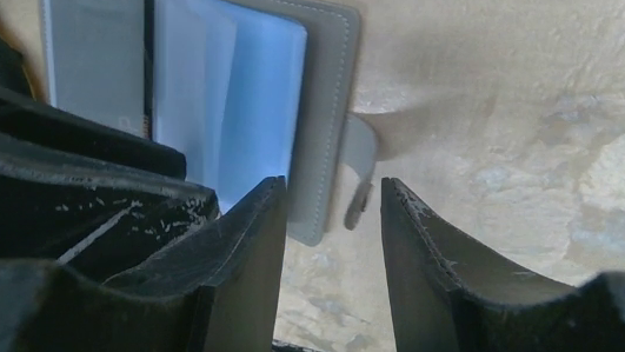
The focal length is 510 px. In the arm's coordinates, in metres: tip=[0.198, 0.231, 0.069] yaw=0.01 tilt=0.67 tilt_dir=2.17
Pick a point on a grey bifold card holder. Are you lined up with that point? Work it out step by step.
Grey bifold card holder: at (333, 135)
Spot straight below the gripper: (394, 135)
Gap right in the picture ≈ -0.025 m
Gap up in the picture ≈ -0.004 m
Picture right, in the arm's axes = (cos(yaw), sin(yaw)) = (cos(0.01), sin(0.01)) = (1.000, 0.010)
Picture up, in the arm's axes = (-sin(yaw), cos(yaw)) = (-0.010, 1.000)
Move = gap right × picture right + gap up × picture up = -0.025 × (1.000, 0.010) + (-0.004) × (-0.010, 1.000) = (-0.025, -0.004) m
New position = tip + move = (0.198, 0.231) + (-0.025, -0.004) = (0.173, 0.227) m
Distance to move = √((-0.025)² + (-0.004)²) = 0.025 m
Lined up (within 0.02 m)? 0.025 ≥ 0.02, so no
